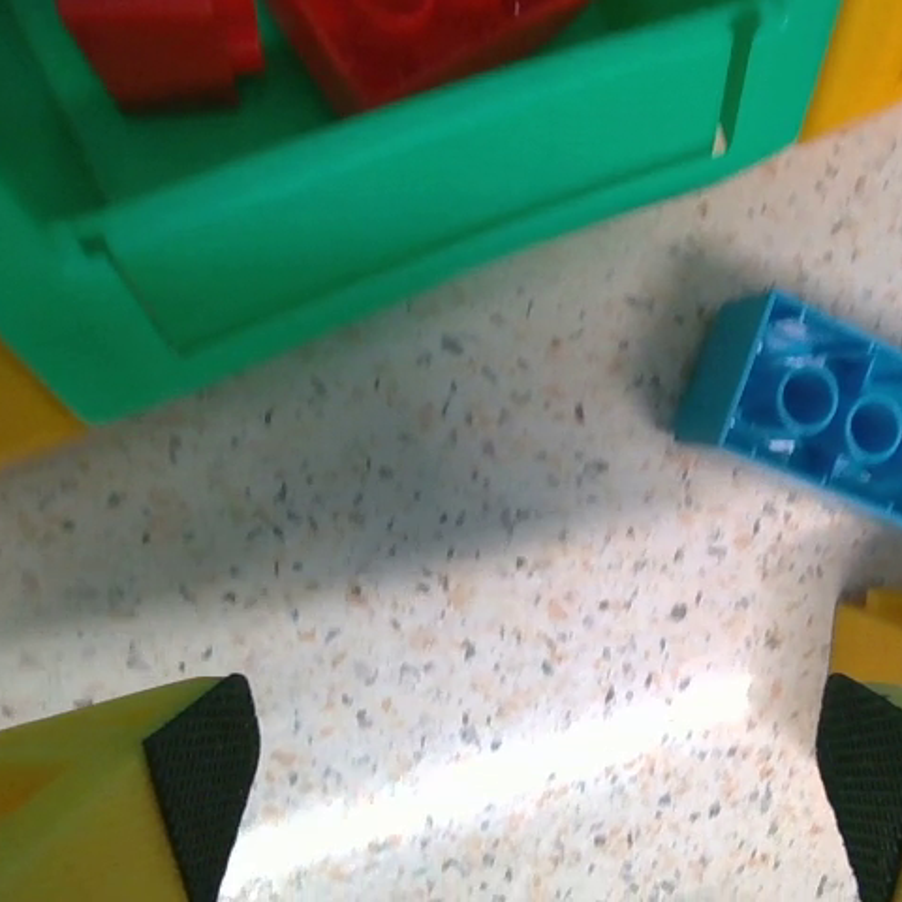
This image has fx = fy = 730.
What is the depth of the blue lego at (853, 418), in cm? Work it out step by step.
Actual size ~ 3.0 cm
Endpoints: (826, 487), (883, 344)
Size in pixels = sqrt((883 - 826)**2 + (487 - 344)**2) = 154 px
Distance from the camera = focal length * actual size / size in pixels = 730 * 3.0 / 154 = 14.2 cm
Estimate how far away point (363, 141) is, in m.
0.09
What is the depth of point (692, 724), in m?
0.16
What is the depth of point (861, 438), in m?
0.15
